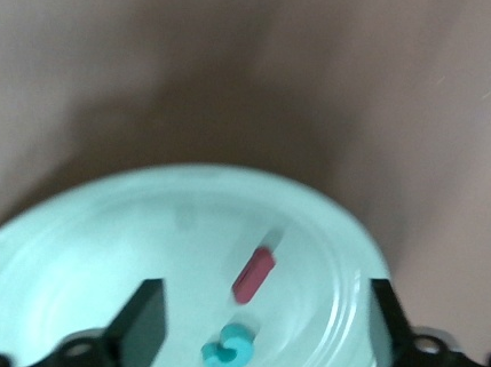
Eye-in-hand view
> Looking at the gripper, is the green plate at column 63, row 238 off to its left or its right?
left
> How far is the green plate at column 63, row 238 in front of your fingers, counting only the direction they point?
roughly 0.010 meters
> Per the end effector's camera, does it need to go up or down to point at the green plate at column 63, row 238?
up
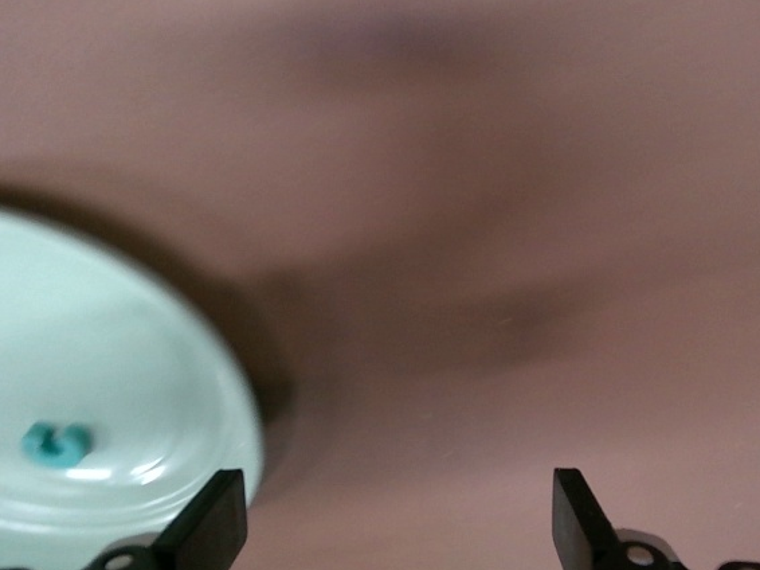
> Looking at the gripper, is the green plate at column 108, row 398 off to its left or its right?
left
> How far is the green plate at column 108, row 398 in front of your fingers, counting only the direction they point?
roughly 0.062 meters
